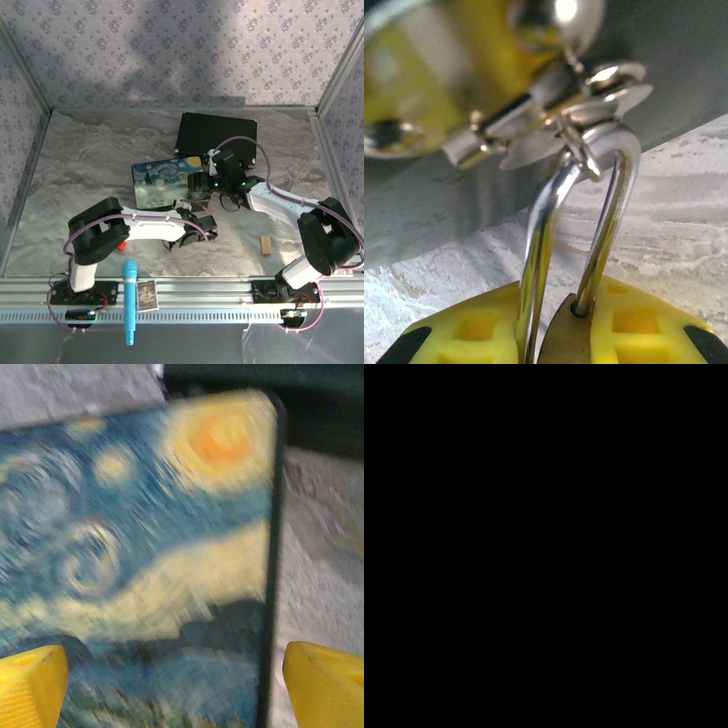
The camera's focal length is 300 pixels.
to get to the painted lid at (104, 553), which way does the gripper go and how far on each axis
The fingertips need to go 3.1 cm to the left, 1.4 cm up and 4.5 cm forward.

